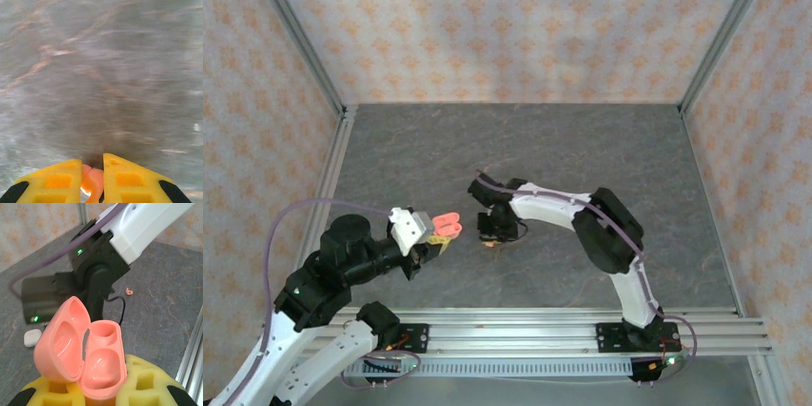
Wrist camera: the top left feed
[request] What's the hand-relative offset to the coral earbud at pixel column 91, row 184 in centimeters?
[reply] Left by 0.1 cm, down by 0.6 cm and back by 1.0 cm.
